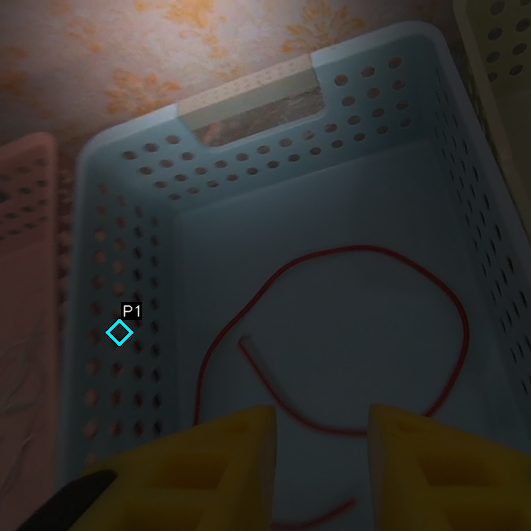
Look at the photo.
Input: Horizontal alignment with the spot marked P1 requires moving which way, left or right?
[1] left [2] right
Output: 1
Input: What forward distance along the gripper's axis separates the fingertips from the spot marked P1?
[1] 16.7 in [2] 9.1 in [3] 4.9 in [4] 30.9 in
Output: 3
